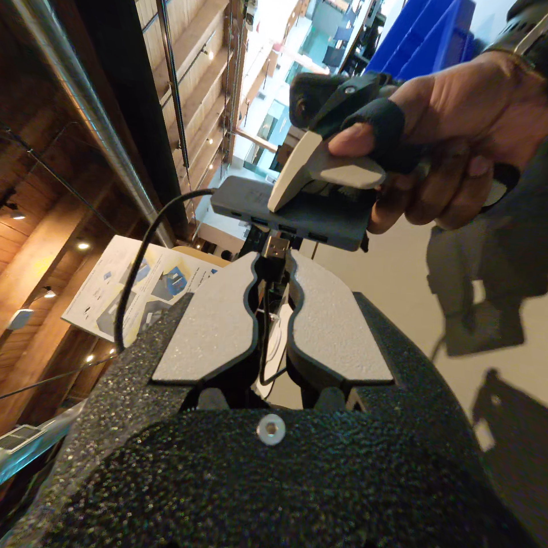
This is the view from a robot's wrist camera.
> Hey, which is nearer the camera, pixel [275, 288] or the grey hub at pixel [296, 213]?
The grey hub at pixel [296, 213].
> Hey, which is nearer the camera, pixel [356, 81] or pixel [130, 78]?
Pixel [356, 81].
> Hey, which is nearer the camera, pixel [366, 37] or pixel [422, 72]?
Pixel [422, 72].
